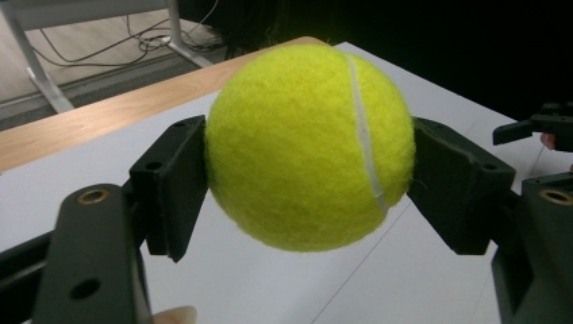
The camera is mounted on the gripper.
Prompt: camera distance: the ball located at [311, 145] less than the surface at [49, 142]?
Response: yes

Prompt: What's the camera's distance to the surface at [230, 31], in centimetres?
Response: 199.0 centimetres

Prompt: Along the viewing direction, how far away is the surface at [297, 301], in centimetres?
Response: 23.2 centimetres

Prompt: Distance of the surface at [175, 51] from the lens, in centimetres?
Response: 197.5 centimetres

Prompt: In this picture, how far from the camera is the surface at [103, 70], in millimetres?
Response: 1705 millimetres

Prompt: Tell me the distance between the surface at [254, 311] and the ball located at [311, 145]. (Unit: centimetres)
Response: 18.9 centimetres

